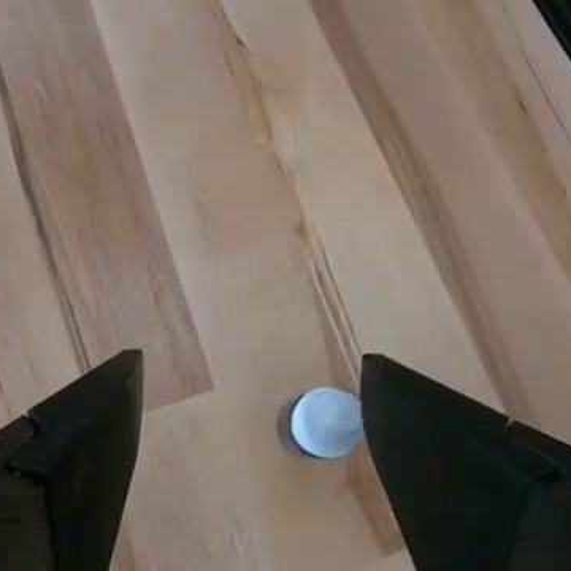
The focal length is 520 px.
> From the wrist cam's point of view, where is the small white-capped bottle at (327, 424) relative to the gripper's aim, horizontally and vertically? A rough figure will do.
2 centimeters to the right / 2 centimeters down
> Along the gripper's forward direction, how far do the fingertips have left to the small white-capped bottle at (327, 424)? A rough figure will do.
1 centimeter
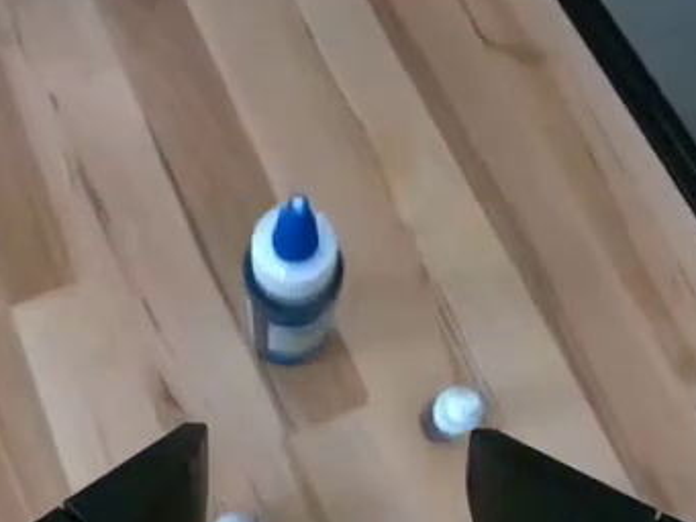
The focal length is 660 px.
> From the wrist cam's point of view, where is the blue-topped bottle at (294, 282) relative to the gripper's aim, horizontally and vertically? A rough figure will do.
1 centimeter to the left / 0 centimeters up
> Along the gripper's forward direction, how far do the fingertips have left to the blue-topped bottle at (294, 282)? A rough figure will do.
10 centimeters
